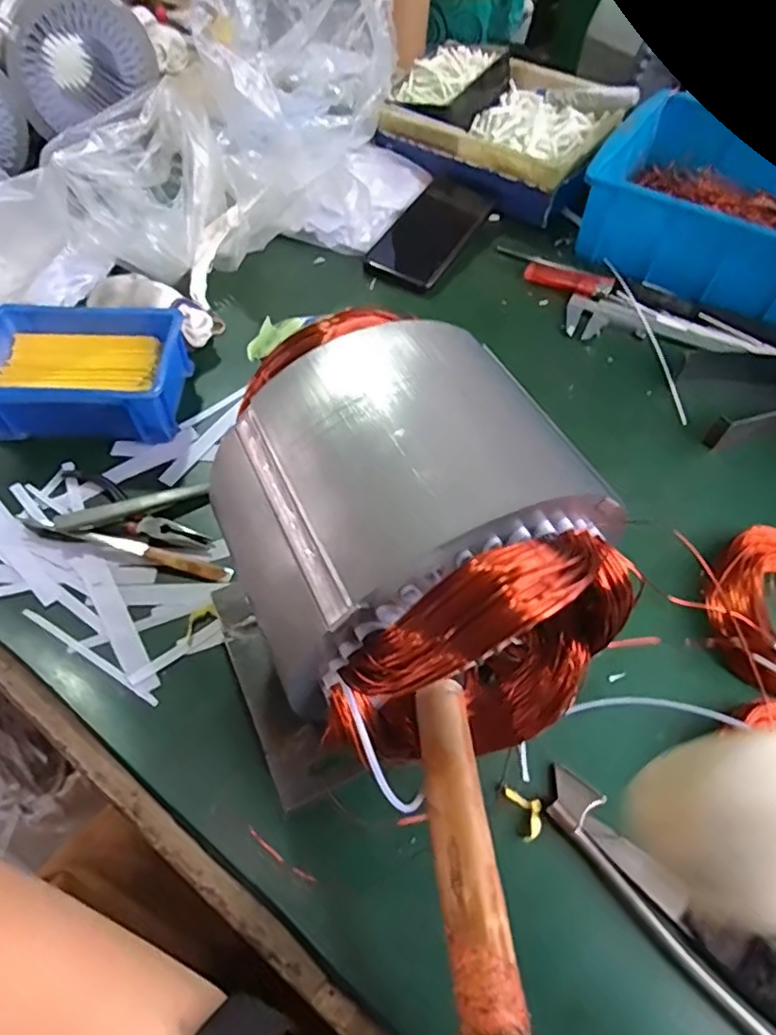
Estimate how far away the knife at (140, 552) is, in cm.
40.0
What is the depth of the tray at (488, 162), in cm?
65.8
